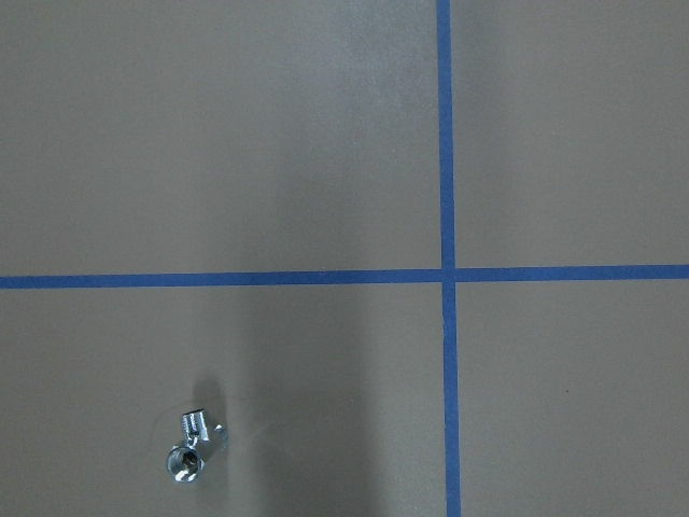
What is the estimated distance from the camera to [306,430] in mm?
376

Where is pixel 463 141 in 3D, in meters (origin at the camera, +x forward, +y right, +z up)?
(0.375, 0.090, 0.087)

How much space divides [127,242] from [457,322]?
26.5 centimetres

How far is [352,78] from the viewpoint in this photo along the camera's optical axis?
0.385 meters

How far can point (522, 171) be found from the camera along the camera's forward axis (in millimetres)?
370

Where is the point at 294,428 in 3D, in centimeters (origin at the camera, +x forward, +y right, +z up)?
(37.7, -3.8, -13.0)

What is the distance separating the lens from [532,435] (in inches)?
14.20

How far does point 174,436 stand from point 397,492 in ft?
0.575

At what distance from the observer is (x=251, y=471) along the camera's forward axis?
1.241 ft

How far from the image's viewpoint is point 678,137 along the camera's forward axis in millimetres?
360

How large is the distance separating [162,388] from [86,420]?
0.067 metres

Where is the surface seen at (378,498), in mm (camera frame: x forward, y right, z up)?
(369, 25, -180)

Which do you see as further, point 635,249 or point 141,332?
point 141,332

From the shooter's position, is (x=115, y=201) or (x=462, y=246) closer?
(x=462, y=246)

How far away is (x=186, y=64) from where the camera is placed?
397mm

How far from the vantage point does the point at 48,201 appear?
403 millimetres

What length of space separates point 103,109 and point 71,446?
0.271 metres

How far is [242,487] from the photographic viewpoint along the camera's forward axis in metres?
0.378

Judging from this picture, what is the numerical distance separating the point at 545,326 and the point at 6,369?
0.423 m

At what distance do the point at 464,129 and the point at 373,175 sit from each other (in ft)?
0.251
